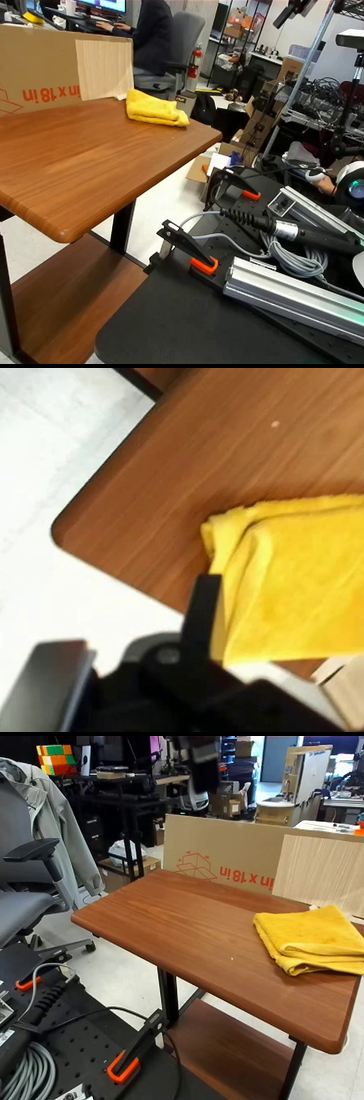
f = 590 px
**How far does the spot at <201, 467> sit from the spot at <16, 455>?
[A] 827 millimeters
[B] 539 millimeters**
A

**Assess if the folded yellow cloth towel near <304, 580> is at a larger distance from the camera than the spot at <16, 455>.
[A] No
[B] Yes**
A

**Compute the norm of the vector from the spot at <192, 544> to the folded yellow cloth towel near <304, 580>.
[A] 863 millimeters
[B] 437 millimeters
[C] 112 millimeters
[D] 221 millimeters**
C

**Checking: how far is the spot at <148, 664> from the spot at <210, 592>?
[A] 65 millimeters
[B] 34 millimeters**
B

